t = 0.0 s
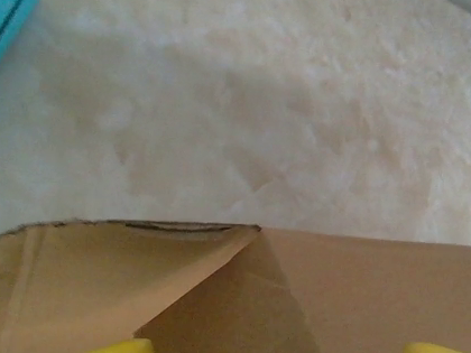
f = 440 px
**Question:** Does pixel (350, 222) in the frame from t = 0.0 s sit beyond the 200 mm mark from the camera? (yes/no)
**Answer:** Yes.

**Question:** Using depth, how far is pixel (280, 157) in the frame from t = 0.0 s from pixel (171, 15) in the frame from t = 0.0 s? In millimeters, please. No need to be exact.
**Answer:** 124 mm.

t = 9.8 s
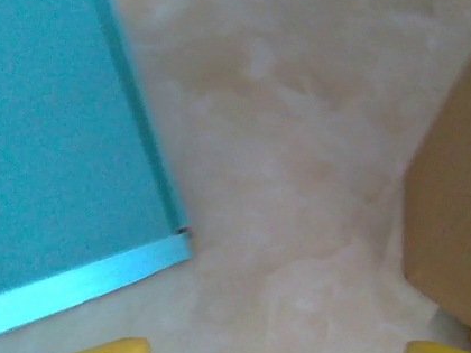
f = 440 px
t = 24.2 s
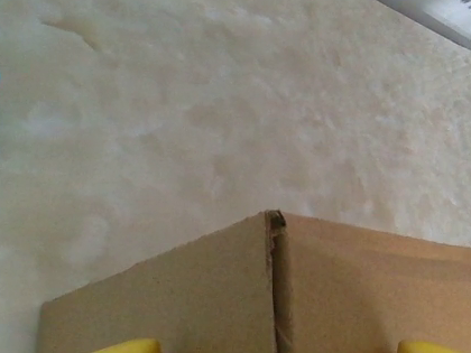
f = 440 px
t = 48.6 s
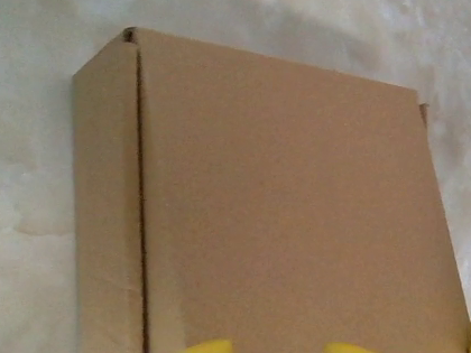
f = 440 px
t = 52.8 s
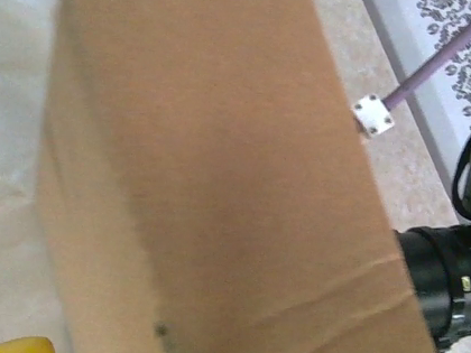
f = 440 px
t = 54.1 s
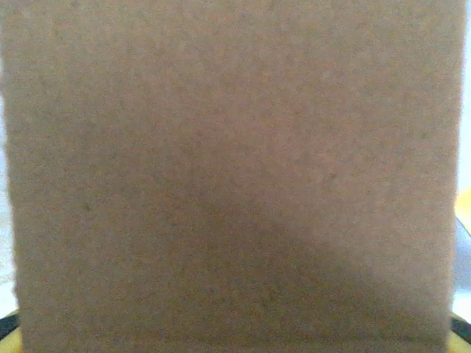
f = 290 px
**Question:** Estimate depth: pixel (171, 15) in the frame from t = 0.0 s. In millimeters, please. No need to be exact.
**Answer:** 309 mm.

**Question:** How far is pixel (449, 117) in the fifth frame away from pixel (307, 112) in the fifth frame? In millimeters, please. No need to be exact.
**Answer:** 569 mm.

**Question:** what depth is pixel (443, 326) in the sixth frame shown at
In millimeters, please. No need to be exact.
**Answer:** 54 mm.

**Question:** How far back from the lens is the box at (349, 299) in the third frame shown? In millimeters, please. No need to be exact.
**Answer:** 86 mm.

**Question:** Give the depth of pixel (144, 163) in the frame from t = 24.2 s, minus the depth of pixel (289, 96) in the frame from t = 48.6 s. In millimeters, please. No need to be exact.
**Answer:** 78 mm.

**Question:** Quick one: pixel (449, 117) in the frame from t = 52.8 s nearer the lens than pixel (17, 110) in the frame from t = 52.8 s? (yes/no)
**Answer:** No.

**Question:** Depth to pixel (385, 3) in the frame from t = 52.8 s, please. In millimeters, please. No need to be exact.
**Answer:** 606 mm.

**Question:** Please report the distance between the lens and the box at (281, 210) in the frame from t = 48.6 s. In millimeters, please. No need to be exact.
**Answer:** 149 mm.

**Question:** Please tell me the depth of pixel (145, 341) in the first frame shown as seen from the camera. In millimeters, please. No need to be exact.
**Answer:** 89 mm.

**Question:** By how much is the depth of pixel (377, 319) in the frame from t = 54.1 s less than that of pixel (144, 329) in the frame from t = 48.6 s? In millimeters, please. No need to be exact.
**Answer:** 82 mm.

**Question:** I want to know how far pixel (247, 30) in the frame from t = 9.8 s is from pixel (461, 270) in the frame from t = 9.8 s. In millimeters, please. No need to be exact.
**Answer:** 158 mm.

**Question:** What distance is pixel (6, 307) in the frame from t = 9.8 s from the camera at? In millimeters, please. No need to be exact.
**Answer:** 156 mm.

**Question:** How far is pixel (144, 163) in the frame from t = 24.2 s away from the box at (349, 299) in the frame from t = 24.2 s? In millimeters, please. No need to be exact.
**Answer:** 172 mm.

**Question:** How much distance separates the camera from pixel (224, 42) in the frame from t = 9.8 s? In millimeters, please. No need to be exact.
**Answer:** 232 mm.

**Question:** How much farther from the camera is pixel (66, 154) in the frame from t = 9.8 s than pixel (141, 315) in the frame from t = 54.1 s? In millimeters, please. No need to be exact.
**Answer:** 116 mm.

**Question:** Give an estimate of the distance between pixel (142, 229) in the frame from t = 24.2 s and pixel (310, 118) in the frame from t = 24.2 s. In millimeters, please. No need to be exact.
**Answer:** 168 mm.

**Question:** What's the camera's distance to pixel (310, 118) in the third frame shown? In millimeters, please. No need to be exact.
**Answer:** 340 mm.

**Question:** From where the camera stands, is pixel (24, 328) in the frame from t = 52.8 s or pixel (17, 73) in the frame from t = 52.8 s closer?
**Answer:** Pixel (24, 328) in the frame from t = 52.8 s.

